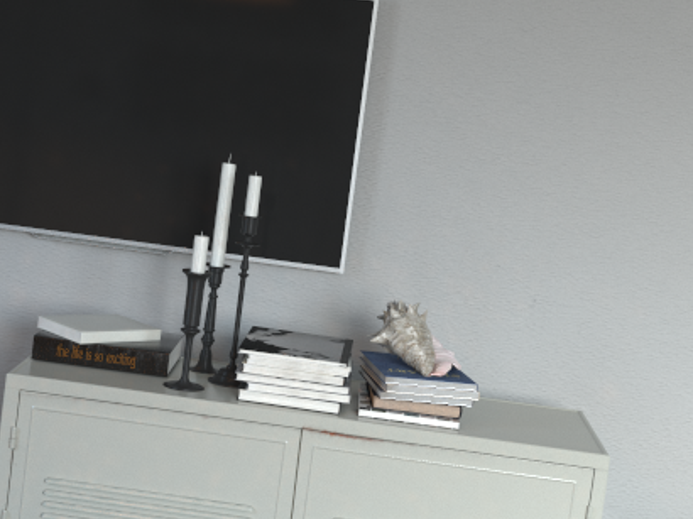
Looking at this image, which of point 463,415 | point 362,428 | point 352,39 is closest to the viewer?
point 362,428

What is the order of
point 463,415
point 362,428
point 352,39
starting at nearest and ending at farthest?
1. point 362,428
2. point 463,415
3. point 352,39

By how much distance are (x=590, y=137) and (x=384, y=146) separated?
45 cm

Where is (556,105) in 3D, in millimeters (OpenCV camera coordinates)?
(458, -336, 3275)

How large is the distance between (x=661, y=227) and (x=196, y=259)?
3.48 ft

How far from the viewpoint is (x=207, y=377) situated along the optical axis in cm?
305

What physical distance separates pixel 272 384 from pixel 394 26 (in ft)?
2.87

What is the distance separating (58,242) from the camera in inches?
131

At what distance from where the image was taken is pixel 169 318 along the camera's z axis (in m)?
3.35

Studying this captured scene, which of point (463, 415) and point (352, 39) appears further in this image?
point (352, 39)

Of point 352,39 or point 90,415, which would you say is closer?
point 90,415

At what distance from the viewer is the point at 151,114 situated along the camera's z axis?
3256mm

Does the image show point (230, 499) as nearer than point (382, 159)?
Yes

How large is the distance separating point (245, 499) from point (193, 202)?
2.39ft

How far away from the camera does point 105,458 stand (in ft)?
9.37

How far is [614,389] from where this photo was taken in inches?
132

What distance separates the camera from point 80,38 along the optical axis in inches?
128

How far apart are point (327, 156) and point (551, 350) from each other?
0.66 m

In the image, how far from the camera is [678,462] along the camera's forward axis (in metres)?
3.37

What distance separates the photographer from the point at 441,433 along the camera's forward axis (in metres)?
2.84

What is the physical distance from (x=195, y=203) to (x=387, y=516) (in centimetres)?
84

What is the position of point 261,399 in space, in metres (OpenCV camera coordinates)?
(-0.16, 0.27, 2.88)

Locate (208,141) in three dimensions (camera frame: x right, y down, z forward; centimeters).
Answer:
(-30, -26, 326)
